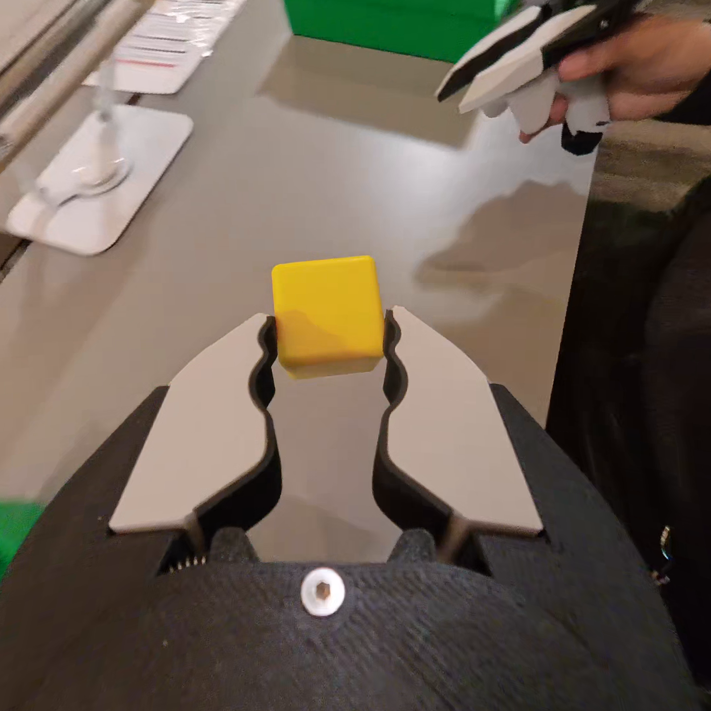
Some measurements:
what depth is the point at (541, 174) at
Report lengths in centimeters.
Roughly 38.0 cm.

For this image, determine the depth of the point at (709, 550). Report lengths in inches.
10.6 in.

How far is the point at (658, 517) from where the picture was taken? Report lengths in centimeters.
Maybe 30.0 cm.

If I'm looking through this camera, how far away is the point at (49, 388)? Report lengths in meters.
The point at (49, 388) sits about 0.333 m away.

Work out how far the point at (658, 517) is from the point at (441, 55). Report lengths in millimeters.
About 539 mm.

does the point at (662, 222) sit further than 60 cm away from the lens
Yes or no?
No.

